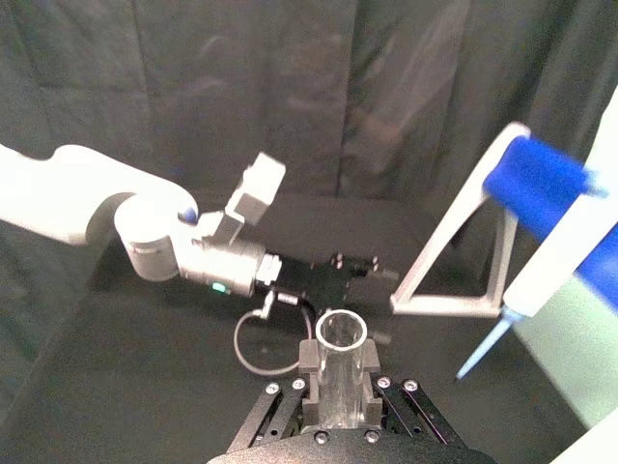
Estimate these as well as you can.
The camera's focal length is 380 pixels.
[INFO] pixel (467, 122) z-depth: 747 millimeters
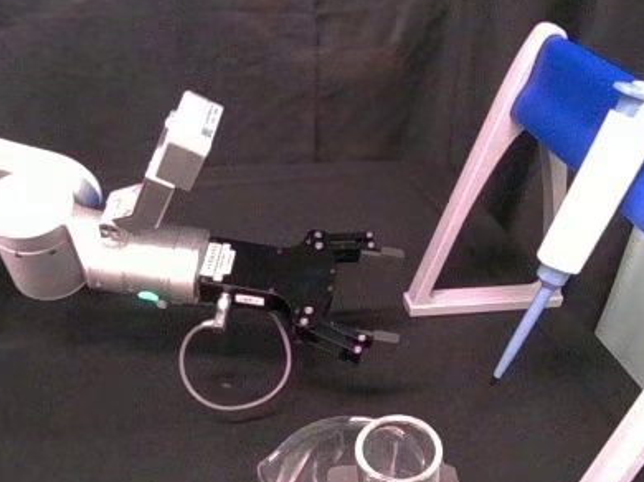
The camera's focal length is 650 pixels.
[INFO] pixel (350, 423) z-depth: 350 millimeters
